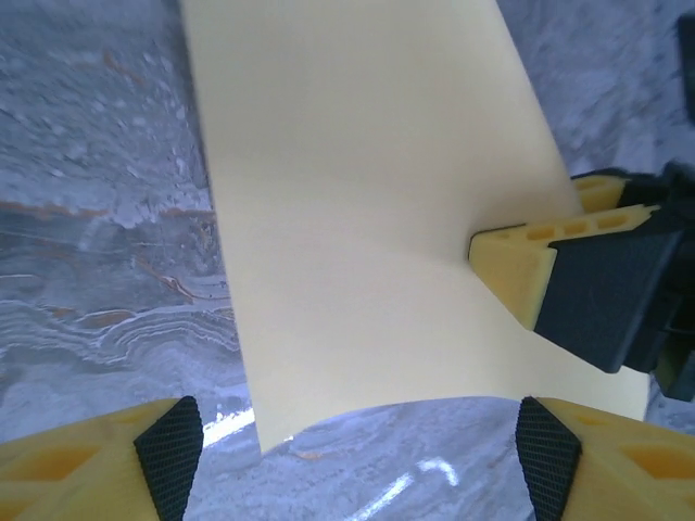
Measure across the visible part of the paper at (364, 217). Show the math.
True size ~ 14.5 cm
Edge pixels: (221, 240), (569, 185)
Apparent size = sqrt((569 - 221)**2 + (240 - 185)**2) = 352 px
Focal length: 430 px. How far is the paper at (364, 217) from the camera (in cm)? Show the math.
Depth = focal length * true size / apparent size = 430 * 14.5 / 352 = 17.7 cm
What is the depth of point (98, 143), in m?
0.14
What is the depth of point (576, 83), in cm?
39.4
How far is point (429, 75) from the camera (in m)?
0.17
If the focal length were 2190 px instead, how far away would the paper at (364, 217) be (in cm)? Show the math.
Depth = focal length * true size / apparent size = 2190 * 14.5 / 352 = 90.2 cm
